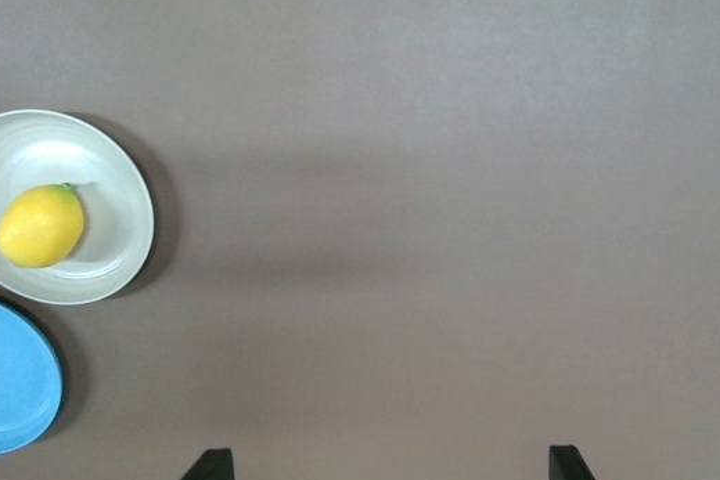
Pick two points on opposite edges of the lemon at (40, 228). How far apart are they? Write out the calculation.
Real size ≈ 7.2 cm
Edge pixels: (22, 192), (57, 262)
Size in pixels = √((57 − 22)² + (262 − 192)²) = 78 px
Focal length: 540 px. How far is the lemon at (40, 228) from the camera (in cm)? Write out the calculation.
Depth = focal length × real size / size in pixels = 540 × 7.2 / 78 = 49.8 cm
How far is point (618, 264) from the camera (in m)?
0.594
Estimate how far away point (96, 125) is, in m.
0.531
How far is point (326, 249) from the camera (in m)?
0.577
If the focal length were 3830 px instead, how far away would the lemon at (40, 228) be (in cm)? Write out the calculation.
Depth = focal length × real size / size in pixels = 3830 × 7.2 / 78 = 353.5 cm
